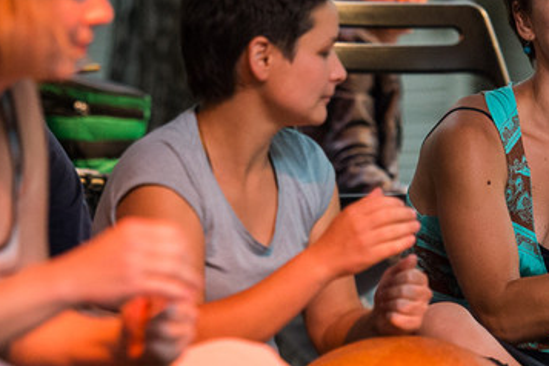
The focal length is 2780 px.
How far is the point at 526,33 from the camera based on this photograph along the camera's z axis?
672 cm

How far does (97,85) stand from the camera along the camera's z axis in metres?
8.40

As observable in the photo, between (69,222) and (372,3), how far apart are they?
2334mm

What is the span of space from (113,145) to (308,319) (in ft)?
8.05

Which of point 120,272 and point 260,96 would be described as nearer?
point 120,272

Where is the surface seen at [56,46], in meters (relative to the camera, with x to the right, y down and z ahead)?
(-0.32, -0.20, 4.07)

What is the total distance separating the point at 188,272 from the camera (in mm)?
3894

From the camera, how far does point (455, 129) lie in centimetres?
640

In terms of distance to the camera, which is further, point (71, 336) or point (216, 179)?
point (216, 179)

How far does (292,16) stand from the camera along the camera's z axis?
223 inches

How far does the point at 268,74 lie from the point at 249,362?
119 centimetres

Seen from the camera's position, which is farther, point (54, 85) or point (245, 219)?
point (54, 85)

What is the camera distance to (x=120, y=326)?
432 cm

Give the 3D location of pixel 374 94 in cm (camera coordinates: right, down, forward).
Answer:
(34, -30, 941)

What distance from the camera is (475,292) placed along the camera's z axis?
244 inches

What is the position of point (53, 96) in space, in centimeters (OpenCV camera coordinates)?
(-64, -25, 810)

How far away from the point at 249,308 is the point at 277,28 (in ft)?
2.82

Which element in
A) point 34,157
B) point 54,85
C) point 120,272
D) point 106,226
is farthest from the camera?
point 54,85

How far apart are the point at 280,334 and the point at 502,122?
2034 millimetres

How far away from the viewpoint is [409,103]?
21725 mm

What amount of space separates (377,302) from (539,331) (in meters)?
0.79

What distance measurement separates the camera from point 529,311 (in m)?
6.05

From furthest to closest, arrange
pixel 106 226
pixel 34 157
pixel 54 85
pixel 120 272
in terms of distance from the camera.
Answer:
pixel 54 85 → pixel 106 226 → pixel 34 157 → pixel 120 272
